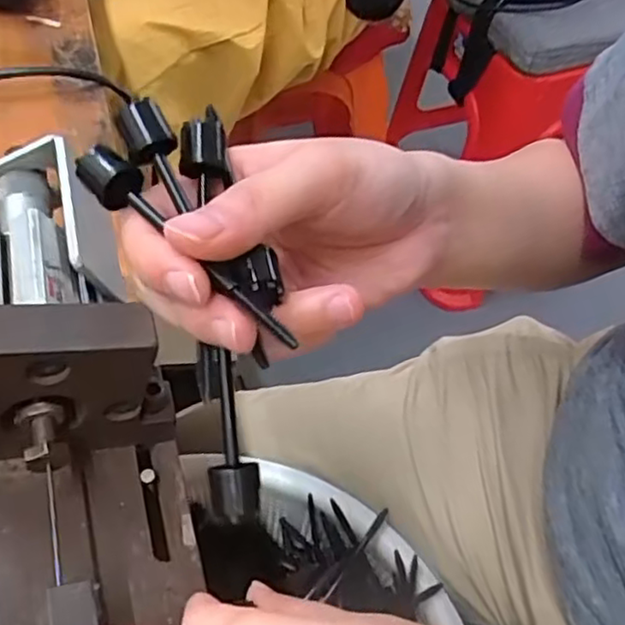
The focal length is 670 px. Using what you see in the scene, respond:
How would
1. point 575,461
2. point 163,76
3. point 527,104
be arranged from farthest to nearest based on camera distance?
point 527,104 → point 163,76 → point 575,461

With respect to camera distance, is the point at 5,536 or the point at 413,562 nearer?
the point at 5,536

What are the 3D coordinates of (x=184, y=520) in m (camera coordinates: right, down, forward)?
(-0.050, 0.082, 0.263)

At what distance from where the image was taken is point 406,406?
469 millimetres

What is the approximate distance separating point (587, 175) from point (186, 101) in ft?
1.650

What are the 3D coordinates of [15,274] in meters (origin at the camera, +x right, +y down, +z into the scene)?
(-0.104, -0.013, 0.234)

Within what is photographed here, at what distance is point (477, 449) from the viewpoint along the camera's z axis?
448 mm

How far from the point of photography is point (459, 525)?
444mm

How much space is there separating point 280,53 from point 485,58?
0.365 meters

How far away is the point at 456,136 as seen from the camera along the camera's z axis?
1492 millimetres

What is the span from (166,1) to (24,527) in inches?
22.43

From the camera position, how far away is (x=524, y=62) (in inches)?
35.69

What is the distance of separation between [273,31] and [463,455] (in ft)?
1.771

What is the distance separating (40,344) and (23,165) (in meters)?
0.121

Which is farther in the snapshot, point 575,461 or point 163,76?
point 163,76

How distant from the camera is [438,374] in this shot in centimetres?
47.6

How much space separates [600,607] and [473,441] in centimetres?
13.0

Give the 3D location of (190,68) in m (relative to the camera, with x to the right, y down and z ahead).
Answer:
(-0.127, -0.254, 0.696)

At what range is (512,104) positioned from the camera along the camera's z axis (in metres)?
0.973

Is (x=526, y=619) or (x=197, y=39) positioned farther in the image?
(x=197, y=39)

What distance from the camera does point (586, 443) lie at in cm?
38.3

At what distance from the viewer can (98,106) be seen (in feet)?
1.446

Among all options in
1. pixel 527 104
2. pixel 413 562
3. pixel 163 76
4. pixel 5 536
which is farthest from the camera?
pixel 527 104
